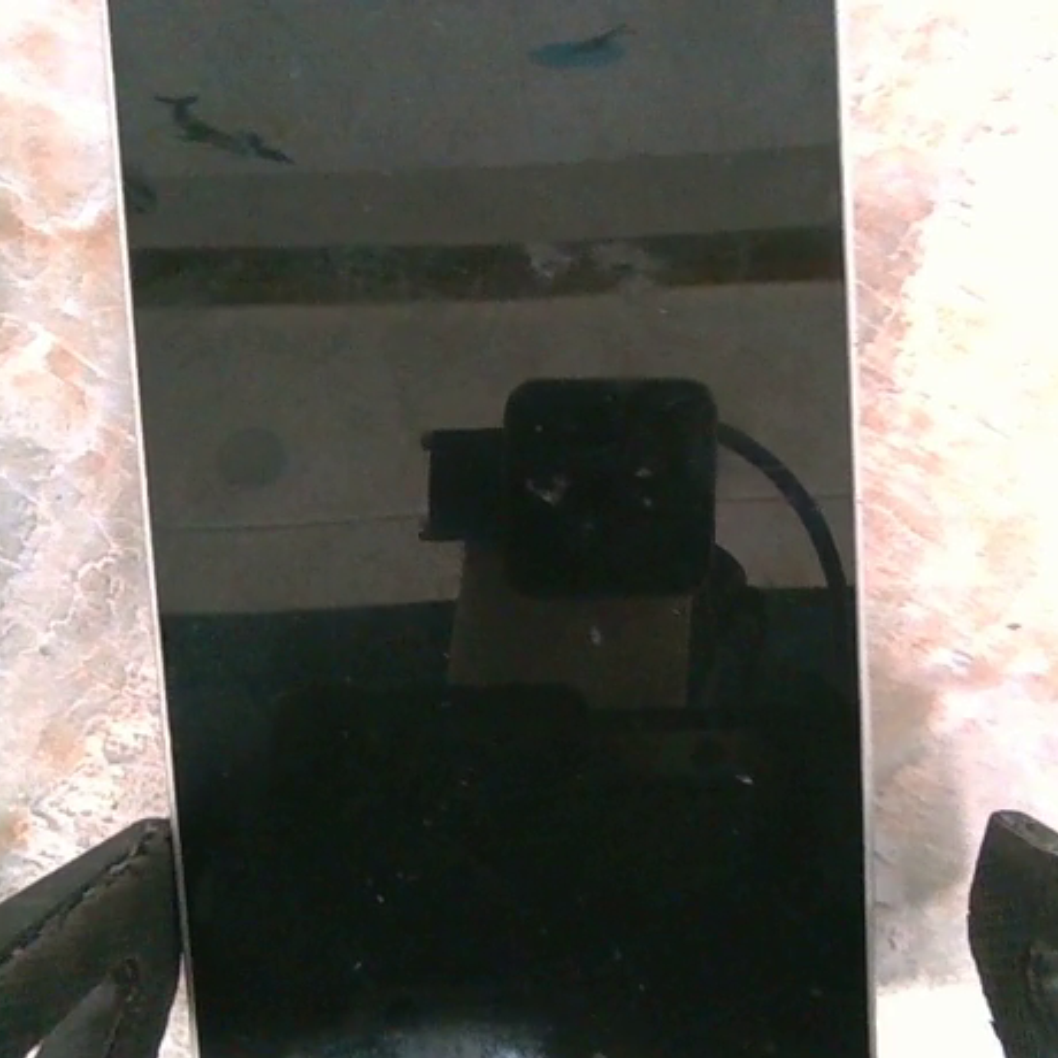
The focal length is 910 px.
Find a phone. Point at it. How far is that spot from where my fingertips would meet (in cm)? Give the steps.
Where the fingertips would meet: pixel (580, 867), depth ≈ 9.6 cm
Phone: pixel (491, 270), depth ≈ 8.7 cm
Forward = object depth - fingertip depth = 8.7 - 9.6 = -0.9 cm
Right of the fingertips ≈ -0.9 cm
Down from the fingertips ≈ -6.1 cm
Straight-line distance = √(forward² + right² + down²) = √((-0.9)² + (-0.9)² + (-6.1)²) = 6.2 cm
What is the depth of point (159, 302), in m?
0.087
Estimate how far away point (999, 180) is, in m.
0.097
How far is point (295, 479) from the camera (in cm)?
8.8
